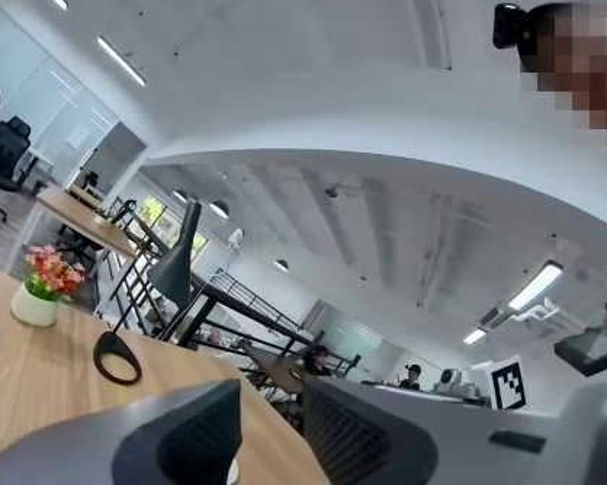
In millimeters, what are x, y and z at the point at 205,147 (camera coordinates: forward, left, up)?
(2681, 1282, 1321)

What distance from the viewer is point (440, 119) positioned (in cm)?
128.1

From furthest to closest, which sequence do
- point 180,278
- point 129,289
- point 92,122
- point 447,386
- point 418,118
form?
point 92,122
point 129,289
point 418,118
point 180,278
point 447,386

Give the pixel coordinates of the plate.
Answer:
[231, 472]

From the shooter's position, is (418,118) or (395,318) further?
(395,318)

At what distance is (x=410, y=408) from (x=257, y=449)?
741 mm

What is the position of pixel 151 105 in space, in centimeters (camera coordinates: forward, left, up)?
(383.6, 325.0, 321.4)

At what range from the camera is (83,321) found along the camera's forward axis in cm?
44.2

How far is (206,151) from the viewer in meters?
2.526

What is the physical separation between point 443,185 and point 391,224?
8.992ft

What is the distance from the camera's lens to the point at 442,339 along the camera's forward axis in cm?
518.9

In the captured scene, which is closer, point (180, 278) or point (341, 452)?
point (341, 452)

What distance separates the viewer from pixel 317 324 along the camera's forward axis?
634.7 cm

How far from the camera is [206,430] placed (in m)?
0.064

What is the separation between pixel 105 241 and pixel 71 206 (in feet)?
1.870

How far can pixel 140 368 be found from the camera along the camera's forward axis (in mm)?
468

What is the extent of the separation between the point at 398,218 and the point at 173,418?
3815mm

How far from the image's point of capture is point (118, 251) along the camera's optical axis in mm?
1488
